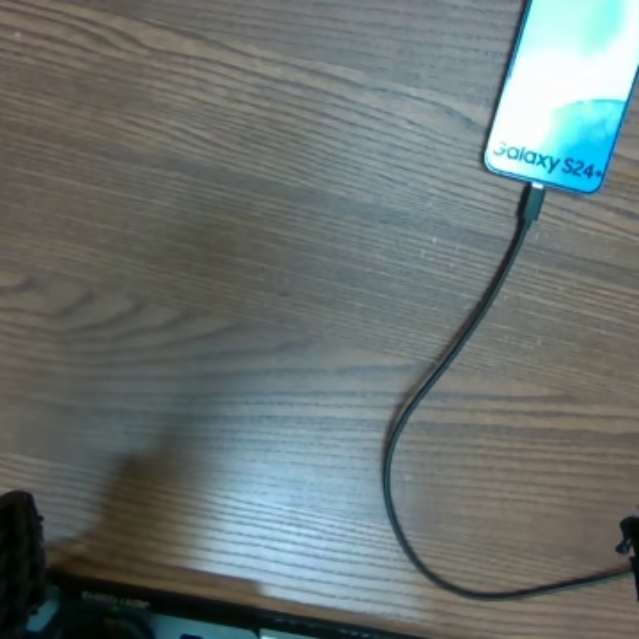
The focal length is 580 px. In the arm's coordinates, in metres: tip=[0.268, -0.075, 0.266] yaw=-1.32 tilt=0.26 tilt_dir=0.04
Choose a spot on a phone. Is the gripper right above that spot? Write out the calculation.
Phone: pixel (583, 36)
Where the gripper would land: (298, 287)
Error right in the picture ≈ 0.165 m
Error up in the picture ≈ 0.149 m
Picture right, in the arm's axes = (cos(yaw), sin(yaw)) = (cos(-1.32), sin(-1.32)) = (0.248, -0.969)
Picture up, in the arm's axes = (-sin(yaw), cos(yaw)) = (0.969, 0.248)
Move = error right * picture right + error up * picture up = 0.165 * (0.248, -0.969) + 0.149 * (0.969, 0.248) = (0.185, -0.123) m
Target = tip + move = (0.268, -0.075) + (0.185, -0.123) = (0.453, -0.198) m
Length of the move = sqrt(0.185^2 + (-0.123)^2) = 0.222 m
Lined up (within 0.02 m)? 0.222 >= 0.02, so no
